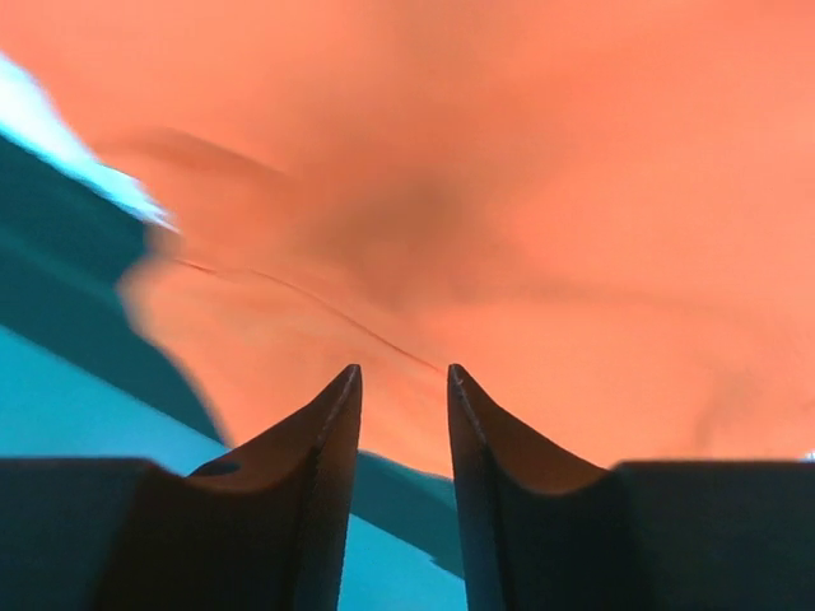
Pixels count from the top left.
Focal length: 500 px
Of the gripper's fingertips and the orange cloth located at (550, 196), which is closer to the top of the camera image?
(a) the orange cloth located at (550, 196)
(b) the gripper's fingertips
(a) the orange cloth located at (550, 196)
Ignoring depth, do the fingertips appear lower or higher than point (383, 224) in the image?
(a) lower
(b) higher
(a) lower
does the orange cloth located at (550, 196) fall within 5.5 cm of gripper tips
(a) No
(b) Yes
(a) No
